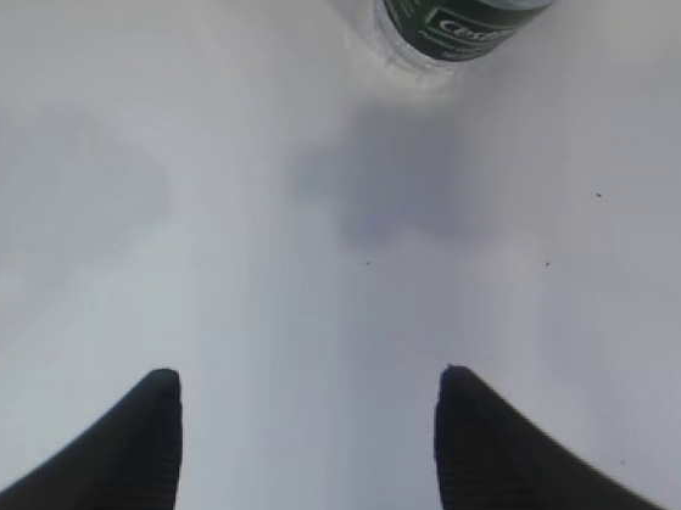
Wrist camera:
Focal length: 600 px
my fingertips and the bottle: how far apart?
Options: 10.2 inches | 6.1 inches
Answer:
6.1 inches
